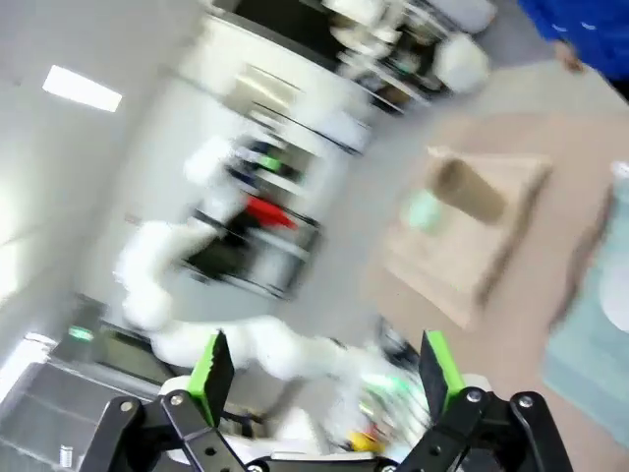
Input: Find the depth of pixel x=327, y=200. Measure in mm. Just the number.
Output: 4391
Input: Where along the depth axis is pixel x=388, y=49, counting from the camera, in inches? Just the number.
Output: 98.2
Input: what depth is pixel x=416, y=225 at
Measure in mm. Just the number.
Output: 839
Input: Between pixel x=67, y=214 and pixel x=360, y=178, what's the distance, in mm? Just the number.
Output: 2958
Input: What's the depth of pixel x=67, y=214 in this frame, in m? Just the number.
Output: 2.666
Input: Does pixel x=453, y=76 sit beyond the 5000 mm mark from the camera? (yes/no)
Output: No.
